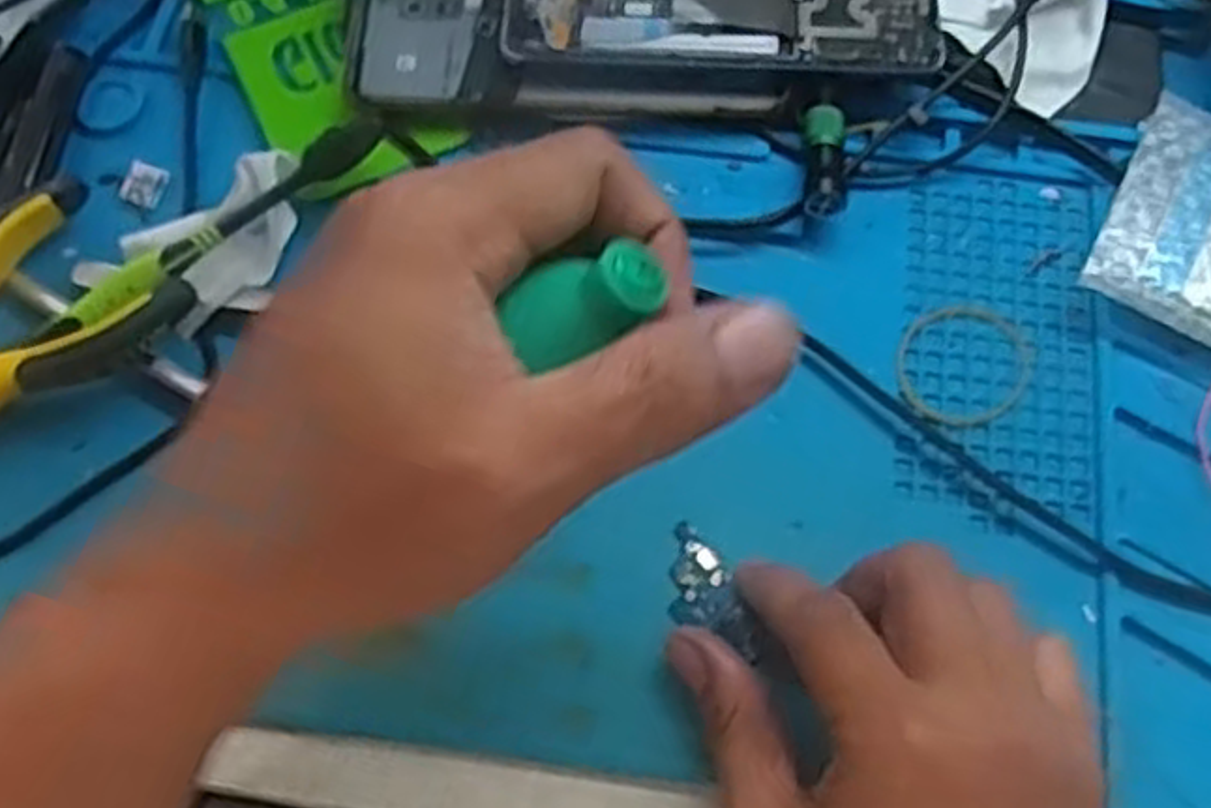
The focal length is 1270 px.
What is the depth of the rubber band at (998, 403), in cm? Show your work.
Opposite edges: (894, 367), (1034, 367)
Actual size ≈ 4.7 cm
Apparent size = 1034 - 894 = 140 px
Distance = focal length × actual size / apparent size = 1270 × 4.7 / 140 = 42.6 cm
